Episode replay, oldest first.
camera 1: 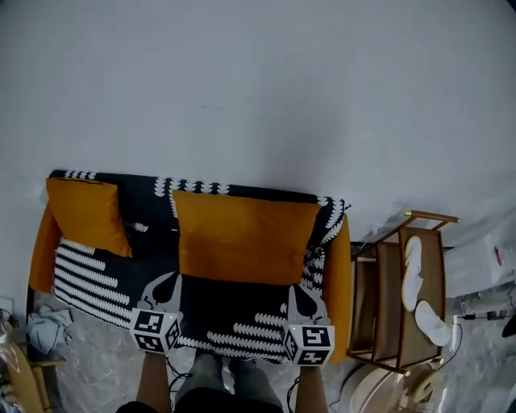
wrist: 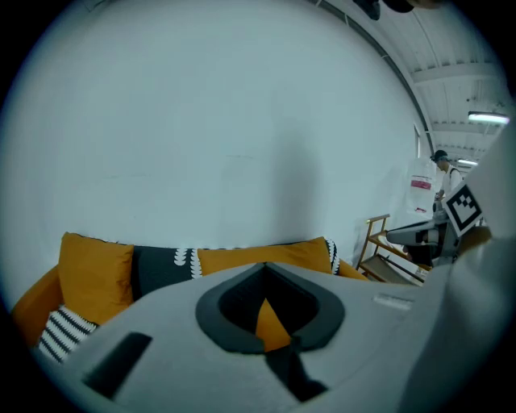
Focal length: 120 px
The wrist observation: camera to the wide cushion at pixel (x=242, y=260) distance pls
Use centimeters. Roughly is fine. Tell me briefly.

38 centimetres from the camera.

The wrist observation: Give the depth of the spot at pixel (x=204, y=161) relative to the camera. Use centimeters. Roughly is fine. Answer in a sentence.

I'd estimate 40 centimetres.

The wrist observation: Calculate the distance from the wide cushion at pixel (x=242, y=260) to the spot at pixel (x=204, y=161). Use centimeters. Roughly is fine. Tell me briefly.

Roughly 37 centimetres in a straight line.

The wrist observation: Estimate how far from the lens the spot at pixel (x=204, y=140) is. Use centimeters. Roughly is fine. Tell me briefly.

38 centimetres from the camera.

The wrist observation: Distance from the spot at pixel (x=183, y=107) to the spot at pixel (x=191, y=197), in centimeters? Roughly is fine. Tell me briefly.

About 33 centimetres apart.

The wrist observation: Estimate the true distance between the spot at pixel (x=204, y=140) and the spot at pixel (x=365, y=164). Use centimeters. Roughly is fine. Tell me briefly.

Around 90 centimetres.

